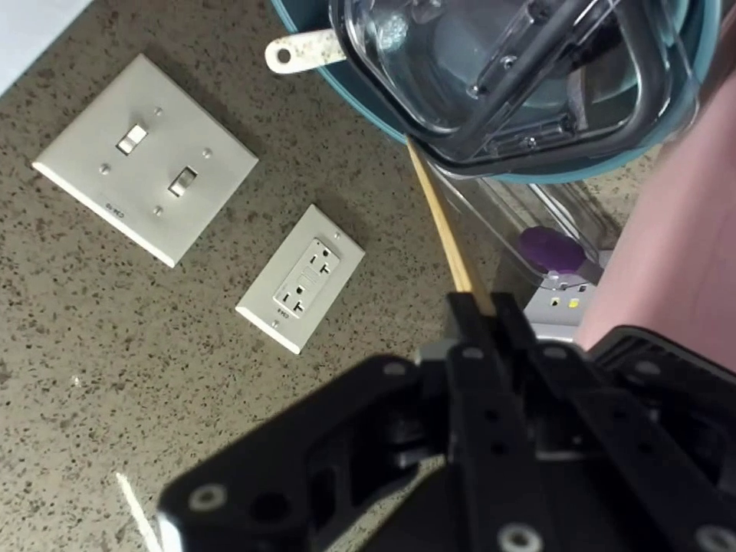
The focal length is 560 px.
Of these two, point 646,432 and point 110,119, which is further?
point 110,119

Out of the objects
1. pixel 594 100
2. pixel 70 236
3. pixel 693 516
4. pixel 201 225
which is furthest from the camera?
pixel 201 225

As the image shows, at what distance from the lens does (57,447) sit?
1.321 ft

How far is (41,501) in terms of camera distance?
39.8cm

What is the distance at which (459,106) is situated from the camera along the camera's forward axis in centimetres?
33.9

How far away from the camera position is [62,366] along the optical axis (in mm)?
404

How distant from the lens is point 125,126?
0.422m

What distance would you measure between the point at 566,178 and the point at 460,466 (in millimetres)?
301

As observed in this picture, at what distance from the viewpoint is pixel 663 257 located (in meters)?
0.211

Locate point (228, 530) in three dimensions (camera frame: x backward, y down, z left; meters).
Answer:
(-0.081, 0.037, 0.020)

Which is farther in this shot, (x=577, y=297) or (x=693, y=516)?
(x=577, y=297)

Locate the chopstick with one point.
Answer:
(440, 217)

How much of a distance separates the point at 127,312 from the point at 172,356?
0.048 meters

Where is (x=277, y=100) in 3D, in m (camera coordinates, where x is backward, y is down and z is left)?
(-0.483, -0.150, 0.078)

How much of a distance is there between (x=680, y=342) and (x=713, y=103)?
120 millimetres

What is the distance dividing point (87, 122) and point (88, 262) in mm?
101

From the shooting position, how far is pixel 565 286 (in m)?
0.571

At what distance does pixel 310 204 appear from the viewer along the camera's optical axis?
0.501 meters
